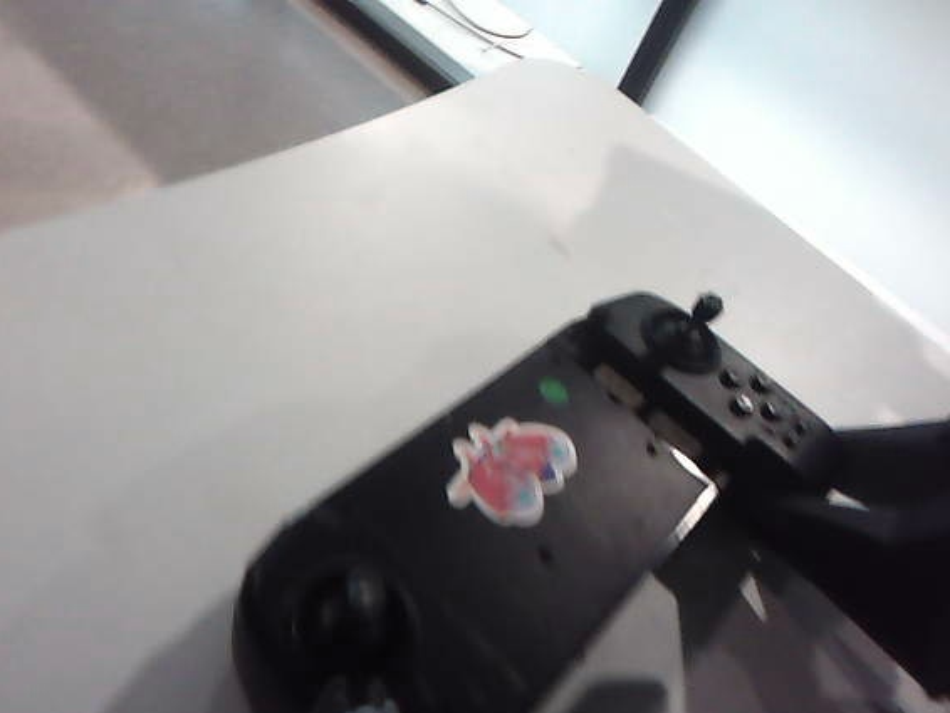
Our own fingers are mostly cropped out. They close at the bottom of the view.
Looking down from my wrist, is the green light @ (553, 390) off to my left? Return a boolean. false
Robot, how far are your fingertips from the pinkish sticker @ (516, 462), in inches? 6.0
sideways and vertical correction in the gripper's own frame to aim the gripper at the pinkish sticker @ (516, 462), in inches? right by 1.4, down by 2.1
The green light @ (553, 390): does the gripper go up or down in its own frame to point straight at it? down
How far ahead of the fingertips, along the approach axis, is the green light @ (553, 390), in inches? 6.7
